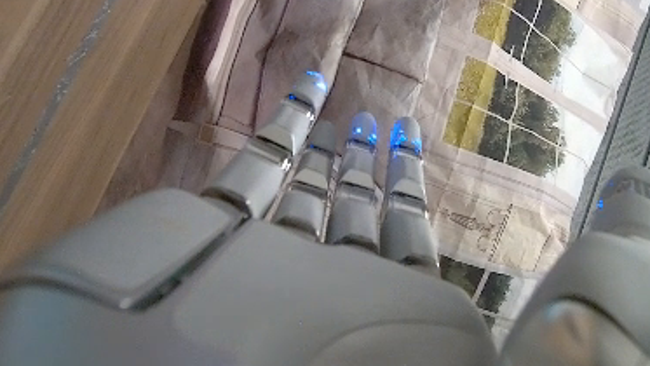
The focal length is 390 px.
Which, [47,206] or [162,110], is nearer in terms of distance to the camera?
[47,206]

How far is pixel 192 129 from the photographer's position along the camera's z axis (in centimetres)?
60.6

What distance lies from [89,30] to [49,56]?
0.159ft

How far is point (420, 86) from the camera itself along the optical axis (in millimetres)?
654

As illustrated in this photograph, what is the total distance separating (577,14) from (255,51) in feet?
2.18

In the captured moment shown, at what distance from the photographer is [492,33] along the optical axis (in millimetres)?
653

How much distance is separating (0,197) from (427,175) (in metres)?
0.54

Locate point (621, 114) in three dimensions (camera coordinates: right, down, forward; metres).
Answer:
(1.383, -0.294, 1.572)

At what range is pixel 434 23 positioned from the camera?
65.7 cm

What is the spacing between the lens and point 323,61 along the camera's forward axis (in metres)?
0.66

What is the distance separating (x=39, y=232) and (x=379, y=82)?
0.48 metres

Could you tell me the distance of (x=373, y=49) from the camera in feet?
2.15

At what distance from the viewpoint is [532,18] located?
677 mm

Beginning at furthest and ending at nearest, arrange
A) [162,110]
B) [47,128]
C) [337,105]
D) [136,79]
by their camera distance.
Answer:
[337,105]
[162,110]
[136,79]
[47,128]

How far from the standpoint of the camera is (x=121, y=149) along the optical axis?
0.58m

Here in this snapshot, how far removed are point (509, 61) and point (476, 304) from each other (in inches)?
17.35

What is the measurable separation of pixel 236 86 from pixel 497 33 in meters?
0.47

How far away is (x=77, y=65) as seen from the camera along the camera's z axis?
1.194 ft

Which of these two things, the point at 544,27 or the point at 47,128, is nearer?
the point at 47,128

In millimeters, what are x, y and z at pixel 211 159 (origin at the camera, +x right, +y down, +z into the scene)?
(-156, -34, 600)

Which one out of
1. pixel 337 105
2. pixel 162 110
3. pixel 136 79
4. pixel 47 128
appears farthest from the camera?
pixel 337 105

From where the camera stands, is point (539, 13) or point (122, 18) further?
point (539, 13)

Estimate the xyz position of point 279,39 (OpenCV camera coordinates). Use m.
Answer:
(-0.071, -0.229, 0.671)
